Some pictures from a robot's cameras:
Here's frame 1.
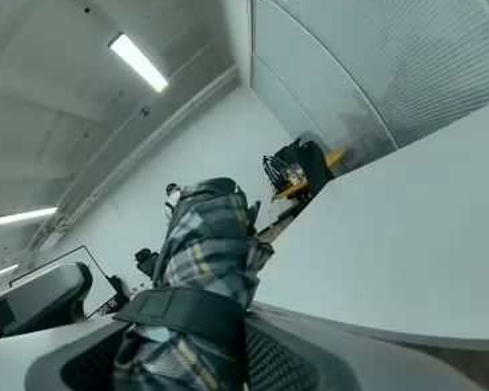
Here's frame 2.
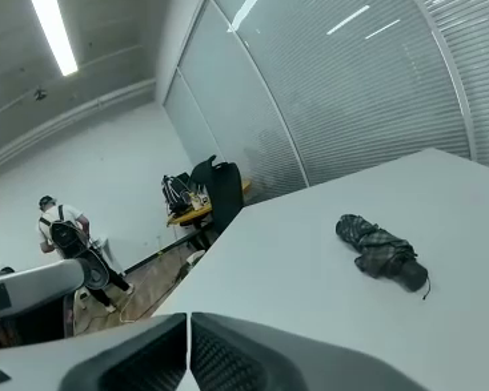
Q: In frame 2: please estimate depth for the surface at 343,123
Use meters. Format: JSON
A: {"answer_m": 1.16}
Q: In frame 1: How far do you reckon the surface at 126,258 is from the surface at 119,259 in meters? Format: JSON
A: {"answer_m": 0.25}
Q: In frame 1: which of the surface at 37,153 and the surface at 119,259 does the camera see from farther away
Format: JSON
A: {"answer": "surface at 119,259"}
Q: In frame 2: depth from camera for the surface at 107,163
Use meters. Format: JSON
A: {"answer_m": 2.74}
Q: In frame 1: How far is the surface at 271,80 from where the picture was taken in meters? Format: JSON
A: {"answer_m": 2.59}
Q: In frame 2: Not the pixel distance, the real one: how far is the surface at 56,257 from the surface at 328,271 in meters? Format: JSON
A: {"answer_m": 3.70}
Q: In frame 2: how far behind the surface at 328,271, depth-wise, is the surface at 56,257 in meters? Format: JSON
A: {"answer_m": 1.81}
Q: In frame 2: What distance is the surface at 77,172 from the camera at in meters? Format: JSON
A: {"answer_m": 2.50}
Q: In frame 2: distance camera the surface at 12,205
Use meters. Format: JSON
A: {"answer_m": 1.89}
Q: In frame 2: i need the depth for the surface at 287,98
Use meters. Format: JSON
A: {"answer_m": 1.37}
